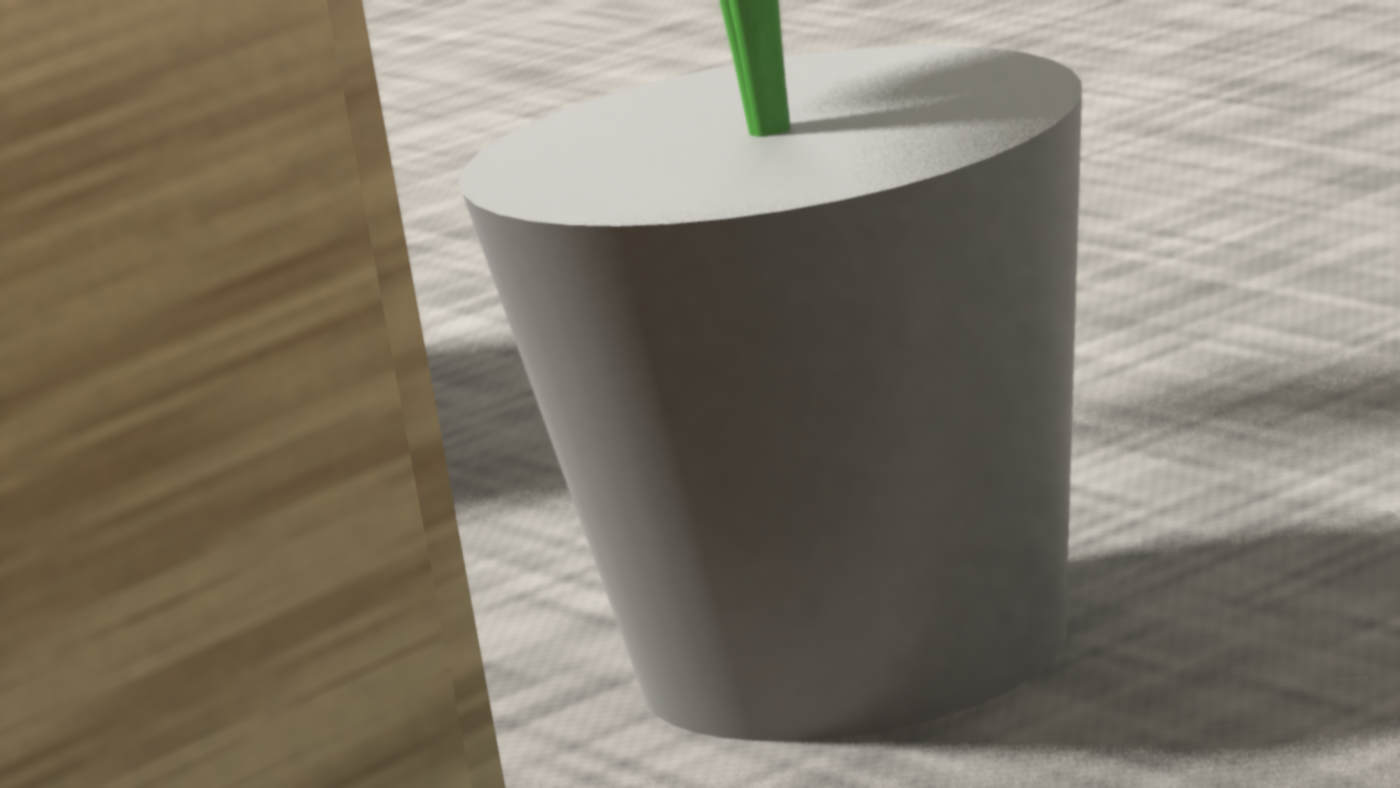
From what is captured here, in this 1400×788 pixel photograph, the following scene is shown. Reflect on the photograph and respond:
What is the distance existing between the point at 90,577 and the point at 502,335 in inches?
16.53

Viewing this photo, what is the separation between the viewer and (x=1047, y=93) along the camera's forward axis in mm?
647

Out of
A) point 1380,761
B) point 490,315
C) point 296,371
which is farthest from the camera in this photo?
point 490,315

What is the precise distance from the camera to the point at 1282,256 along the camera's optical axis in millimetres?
820

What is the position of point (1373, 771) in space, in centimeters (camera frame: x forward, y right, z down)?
(60.7, 8.0, 4.5)

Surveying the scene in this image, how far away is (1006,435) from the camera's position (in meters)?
0.638

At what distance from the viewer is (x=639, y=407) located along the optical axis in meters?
0.631

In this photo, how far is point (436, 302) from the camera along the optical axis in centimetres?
87.4

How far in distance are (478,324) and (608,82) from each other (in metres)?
0.163

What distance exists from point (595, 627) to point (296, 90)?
26.8cm

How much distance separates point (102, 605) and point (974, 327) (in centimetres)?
21.7

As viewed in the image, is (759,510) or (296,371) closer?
(296,371)

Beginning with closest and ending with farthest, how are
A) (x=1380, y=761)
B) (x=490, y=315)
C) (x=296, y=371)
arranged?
(x=296, y=371)
(x=1380, y=761)
(x=490, y=315)

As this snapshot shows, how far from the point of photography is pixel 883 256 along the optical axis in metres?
0.618

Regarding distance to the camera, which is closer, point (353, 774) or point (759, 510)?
point (353, 774)

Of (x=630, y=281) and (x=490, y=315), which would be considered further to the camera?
(x=490, y=315)

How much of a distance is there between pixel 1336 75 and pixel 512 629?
277mm

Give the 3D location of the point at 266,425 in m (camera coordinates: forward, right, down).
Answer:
(0.441, -0.038, 0.003)

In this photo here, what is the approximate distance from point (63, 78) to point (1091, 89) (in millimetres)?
538

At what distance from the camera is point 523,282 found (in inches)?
25.03

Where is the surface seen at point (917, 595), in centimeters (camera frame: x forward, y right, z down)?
(63.8, 2.7, 2.5)

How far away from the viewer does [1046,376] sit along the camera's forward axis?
0.642 m

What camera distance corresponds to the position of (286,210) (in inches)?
17.33
